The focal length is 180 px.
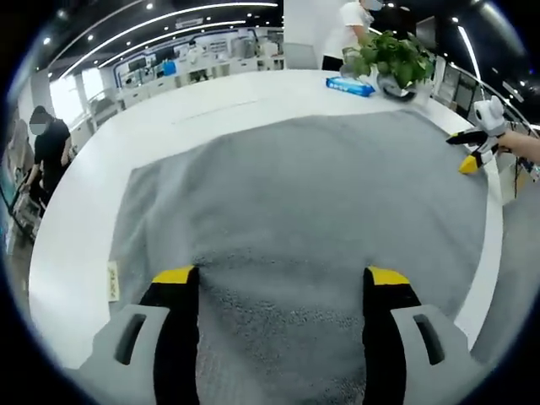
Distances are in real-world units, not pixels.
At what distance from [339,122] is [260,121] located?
137 mm

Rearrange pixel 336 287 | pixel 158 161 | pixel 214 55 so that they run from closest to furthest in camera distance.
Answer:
pixel 336 287 < pixel 158 161 < pixel 214 55

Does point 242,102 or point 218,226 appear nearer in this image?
point 218,226

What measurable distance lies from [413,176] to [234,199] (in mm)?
215

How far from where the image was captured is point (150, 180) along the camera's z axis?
18.0 centimetres

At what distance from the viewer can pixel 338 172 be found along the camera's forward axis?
17.8cm

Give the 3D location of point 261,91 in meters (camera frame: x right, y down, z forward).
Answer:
(-0.046, -0.307, 0.459)

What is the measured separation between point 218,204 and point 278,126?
158mm

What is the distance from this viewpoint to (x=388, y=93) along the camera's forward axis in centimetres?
49.5

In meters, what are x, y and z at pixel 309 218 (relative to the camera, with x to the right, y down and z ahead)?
(0.026, 0.018, 0.141)

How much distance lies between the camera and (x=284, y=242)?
0.415 ft

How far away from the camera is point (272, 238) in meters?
0.13

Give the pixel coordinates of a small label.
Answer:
[113, 278]

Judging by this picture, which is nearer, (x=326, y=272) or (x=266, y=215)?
(x=326, y=272)

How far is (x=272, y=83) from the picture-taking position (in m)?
0.54

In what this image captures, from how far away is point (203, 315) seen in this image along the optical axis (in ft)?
0.30

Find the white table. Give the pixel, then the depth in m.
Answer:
(245,94), 0.446 m

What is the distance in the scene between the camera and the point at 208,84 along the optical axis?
61.7cm

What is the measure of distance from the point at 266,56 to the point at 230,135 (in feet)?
10.21
